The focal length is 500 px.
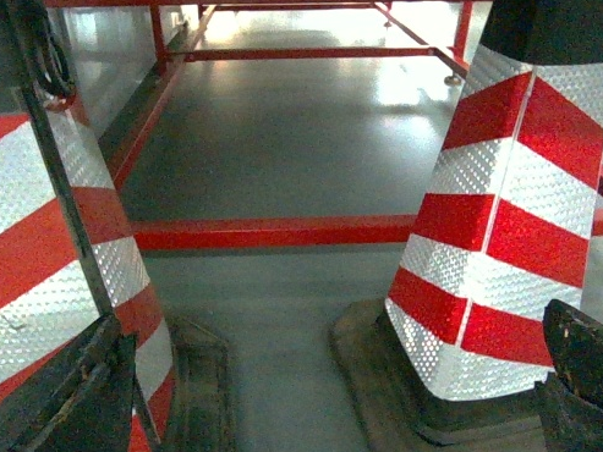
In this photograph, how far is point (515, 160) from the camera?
19.95 inches

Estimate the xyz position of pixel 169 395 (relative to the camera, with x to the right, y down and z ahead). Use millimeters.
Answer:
(-164, 210, 612)

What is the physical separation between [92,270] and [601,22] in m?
0.525

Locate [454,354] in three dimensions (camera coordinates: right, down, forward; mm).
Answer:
(184, 156, 603)

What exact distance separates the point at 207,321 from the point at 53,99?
54.7cm

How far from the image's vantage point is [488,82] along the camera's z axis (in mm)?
524

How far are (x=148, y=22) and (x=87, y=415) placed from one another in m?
2.059

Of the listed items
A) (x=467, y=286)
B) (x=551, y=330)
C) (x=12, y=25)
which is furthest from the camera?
(x=467, y=286)

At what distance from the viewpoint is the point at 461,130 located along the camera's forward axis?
1.881 ft

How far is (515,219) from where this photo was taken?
0.535 meters

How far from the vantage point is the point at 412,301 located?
682 mm

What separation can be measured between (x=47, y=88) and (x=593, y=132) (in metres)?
0.522

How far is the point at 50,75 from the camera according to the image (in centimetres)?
40.8

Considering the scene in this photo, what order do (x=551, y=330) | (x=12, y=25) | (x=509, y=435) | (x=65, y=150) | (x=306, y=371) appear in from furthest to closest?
(x=306, y=371)
(x=509, y=435)
(x=65, y=150)
(x=12, y=25)
(x=551, y=330)

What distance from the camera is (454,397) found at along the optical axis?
62.5 centimetres

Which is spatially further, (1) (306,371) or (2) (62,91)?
(1) (306,371)

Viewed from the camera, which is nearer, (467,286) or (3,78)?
(3,78)

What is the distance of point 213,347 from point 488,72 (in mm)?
534

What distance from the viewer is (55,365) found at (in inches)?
3.31

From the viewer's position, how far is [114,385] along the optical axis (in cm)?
8.3

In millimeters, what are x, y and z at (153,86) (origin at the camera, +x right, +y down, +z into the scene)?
(-545, -516, 1793)

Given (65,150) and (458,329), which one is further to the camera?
(458,329)

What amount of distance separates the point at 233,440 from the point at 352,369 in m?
0.218
